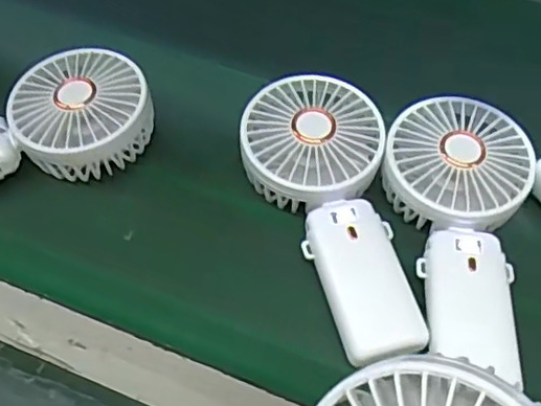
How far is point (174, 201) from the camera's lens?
1.365ft

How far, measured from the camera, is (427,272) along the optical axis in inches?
14.36

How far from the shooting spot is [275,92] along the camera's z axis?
414 mm

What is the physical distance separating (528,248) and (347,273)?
120mm

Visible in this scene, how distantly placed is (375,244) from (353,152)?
0.060 meters

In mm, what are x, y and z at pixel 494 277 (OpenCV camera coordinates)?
(122, 41, 353)

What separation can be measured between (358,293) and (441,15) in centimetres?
34.2

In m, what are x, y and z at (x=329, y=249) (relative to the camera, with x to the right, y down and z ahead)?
(0.033, 0.026, 0.364)

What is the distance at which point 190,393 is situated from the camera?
1.115 ft

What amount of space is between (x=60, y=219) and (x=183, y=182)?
0.268 ft

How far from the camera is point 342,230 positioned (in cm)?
36.6

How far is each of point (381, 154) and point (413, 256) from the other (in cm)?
6.5

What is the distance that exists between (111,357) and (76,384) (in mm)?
24

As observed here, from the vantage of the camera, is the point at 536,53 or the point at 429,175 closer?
the point at 429,175

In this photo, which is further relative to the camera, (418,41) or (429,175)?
(418,41)

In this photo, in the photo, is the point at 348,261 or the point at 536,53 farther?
the point at 536,53

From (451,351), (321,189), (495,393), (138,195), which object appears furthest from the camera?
(138,195)

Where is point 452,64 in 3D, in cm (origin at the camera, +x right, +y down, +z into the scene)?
(16.9, -12.9, 60.3)

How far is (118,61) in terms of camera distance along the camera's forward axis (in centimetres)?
42.8

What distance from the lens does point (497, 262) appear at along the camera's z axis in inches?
14.18

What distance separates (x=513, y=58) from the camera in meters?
0.589

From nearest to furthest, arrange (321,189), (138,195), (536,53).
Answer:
(321,189) < (138,195) < (536,53)

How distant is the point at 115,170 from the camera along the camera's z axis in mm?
426
